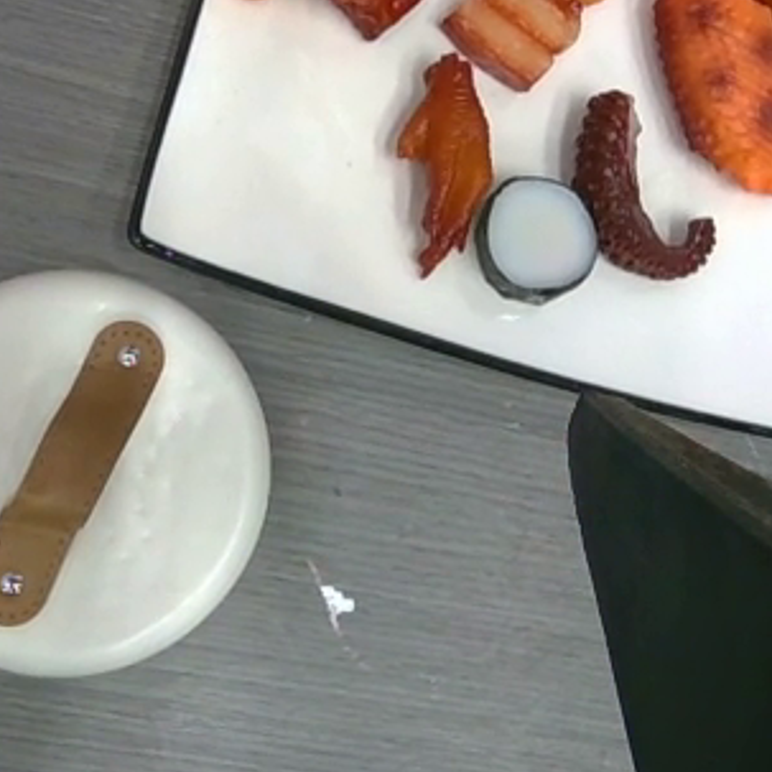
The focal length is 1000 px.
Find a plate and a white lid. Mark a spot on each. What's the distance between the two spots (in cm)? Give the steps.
Plate: at (278, 194), depth: about 28.3 cm
White lid: at (166, 543), depth: about 25.9 cm
Gap in the image plane: about 9.7 cm
Depth gap = 28.3 - 25.9 = 2.4 cm
Total distance = sqrt(gap in the image plane^2 + depth gap^2) = sqrt(9.7^2 + 2.4^2) = 10.0 cm
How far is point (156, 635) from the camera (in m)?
0.26
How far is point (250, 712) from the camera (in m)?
0.28
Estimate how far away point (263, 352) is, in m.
0.29
